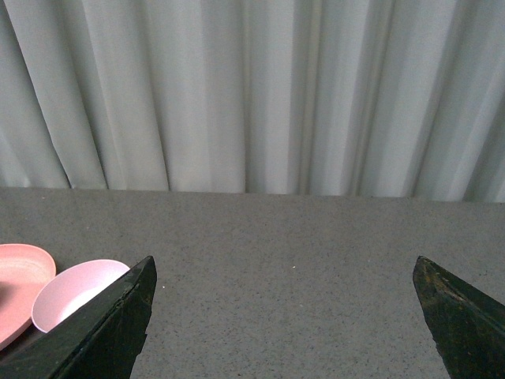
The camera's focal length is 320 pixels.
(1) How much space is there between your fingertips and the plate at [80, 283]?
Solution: 0.434 meters
